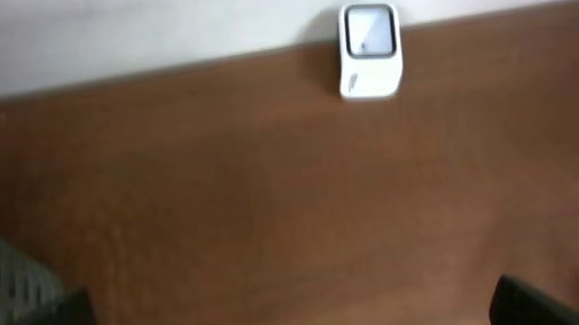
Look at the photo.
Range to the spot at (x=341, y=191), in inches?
Roughly 20.5 inches from the viewpoint.
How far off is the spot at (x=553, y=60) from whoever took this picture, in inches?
I'd say 24.8 inches.
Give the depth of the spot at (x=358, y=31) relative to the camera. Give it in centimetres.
The spot at (x=358, y=31) sits about 55.4 centimetres away.
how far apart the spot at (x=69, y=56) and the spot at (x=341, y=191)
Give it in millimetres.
About 456 millimetres apart.
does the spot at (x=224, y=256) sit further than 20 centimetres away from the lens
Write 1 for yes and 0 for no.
1
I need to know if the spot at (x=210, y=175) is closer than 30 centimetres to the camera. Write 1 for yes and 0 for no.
0
